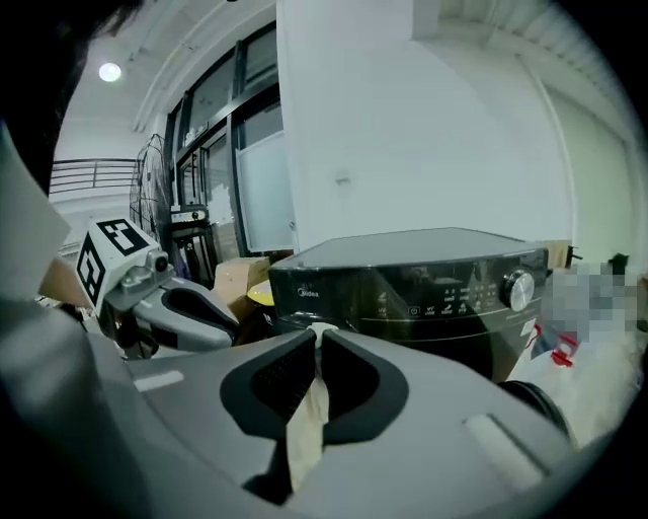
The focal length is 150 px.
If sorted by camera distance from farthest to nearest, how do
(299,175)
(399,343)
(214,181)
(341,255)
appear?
(214,181) → (299,175) → (341,255) → (399,343)

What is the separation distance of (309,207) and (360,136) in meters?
0.585

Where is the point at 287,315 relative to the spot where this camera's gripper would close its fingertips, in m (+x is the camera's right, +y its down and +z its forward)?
(-0.075, 0.088, 0.237)

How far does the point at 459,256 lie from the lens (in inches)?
7.62

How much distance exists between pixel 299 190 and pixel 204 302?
1.026 meters

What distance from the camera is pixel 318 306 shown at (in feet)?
0.979

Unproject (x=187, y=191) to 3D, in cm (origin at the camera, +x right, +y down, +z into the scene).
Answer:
(-228.2, -110.3, 200.8)

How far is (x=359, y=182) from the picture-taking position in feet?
2.954

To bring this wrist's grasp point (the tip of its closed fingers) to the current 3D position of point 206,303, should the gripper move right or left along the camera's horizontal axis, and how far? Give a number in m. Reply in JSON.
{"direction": "left", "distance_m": 0.130}

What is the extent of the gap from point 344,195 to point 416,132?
617 millimetres

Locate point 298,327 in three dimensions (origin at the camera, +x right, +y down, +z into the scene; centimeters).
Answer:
(-5.5, 16.9, 33.7)

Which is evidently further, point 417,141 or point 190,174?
point 190,174

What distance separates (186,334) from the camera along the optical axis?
0.336 feet

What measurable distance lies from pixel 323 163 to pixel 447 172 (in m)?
0.786

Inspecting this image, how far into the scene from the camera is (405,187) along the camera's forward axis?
2.671 feet

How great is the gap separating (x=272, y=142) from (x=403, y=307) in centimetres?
183.7

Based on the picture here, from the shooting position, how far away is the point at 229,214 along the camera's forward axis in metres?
1.767

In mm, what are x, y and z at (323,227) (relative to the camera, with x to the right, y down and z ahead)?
(12, -195, 1048)

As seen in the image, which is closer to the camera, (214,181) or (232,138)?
(232,138)

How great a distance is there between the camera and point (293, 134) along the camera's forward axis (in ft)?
3.109

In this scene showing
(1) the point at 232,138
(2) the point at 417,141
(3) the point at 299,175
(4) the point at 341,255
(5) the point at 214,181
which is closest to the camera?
(4) the point at 341,255

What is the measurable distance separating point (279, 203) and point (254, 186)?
41.4cm

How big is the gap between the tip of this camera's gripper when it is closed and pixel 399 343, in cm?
23.4

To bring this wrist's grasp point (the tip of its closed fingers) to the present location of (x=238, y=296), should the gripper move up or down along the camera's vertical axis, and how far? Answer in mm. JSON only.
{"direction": "down", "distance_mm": 263}

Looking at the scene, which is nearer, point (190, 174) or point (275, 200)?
point (275, 200)

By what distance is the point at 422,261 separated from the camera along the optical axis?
212mm

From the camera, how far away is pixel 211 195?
1847 mm
